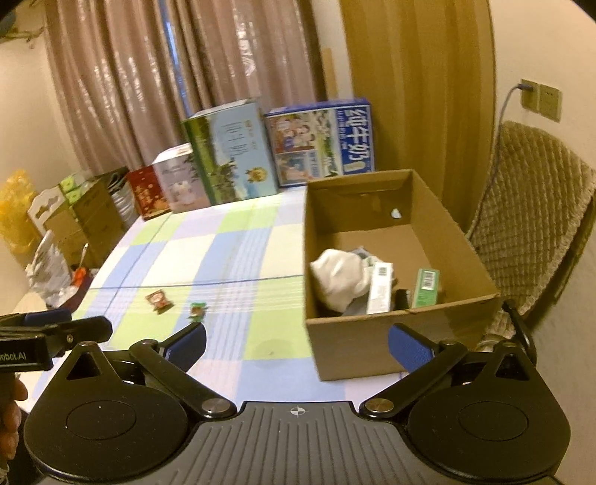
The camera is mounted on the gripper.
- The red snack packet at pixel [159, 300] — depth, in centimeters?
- 50.5 centimeters.
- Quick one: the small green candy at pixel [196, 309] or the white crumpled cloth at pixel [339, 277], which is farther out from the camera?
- The small green candy.
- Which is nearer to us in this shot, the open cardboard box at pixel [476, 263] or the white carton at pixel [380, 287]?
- The open cardboard box.
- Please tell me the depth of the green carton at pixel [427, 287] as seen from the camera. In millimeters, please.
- 361 millimeters.
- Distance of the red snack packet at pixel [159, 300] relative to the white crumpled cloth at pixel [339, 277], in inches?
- 14.3 inches.
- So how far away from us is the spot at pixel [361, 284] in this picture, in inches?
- 14.9 inches.
